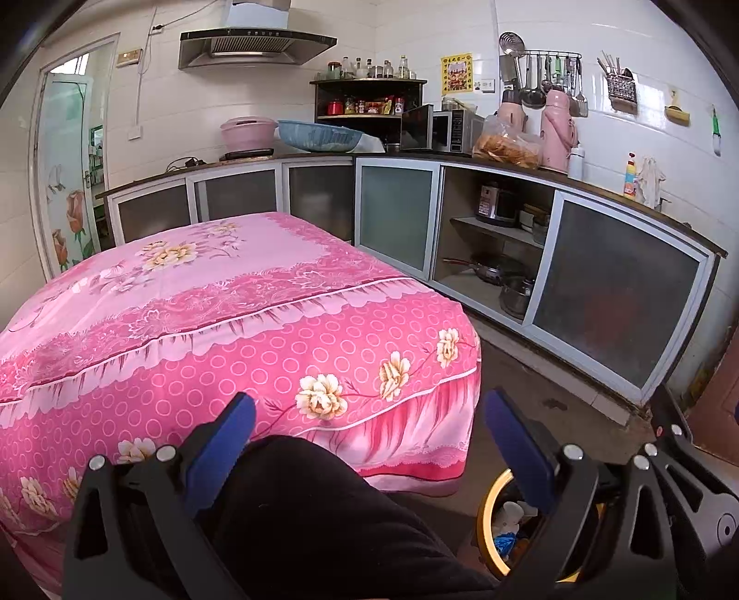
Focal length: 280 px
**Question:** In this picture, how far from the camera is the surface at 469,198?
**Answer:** 125.2 cm.

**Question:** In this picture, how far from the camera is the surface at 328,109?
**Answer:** 170.1 cm.

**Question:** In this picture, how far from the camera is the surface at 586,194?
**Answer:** 64.3 cm.

